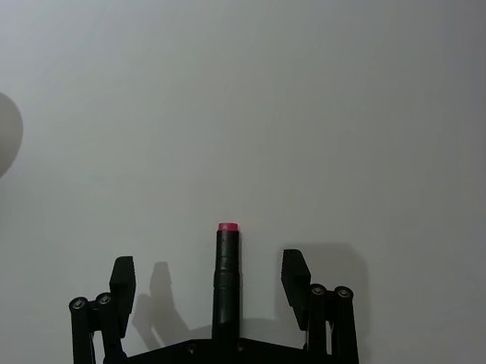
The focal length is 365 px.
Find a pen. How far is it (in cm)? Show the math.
Location: (226, 278)
Endpoints: (213, 286), (241, 286)
Size in the image = 241 − 213 = 28 px
Physical size ≈ 1.6 cm
Distance = focal length × physical size ÷ size in the image = 365 × 1.6 ÷ 28 = 20.9 cm
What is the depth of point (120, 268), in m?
0.157
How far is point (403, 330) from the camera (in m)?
0.207
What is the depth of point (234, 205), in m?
0.239
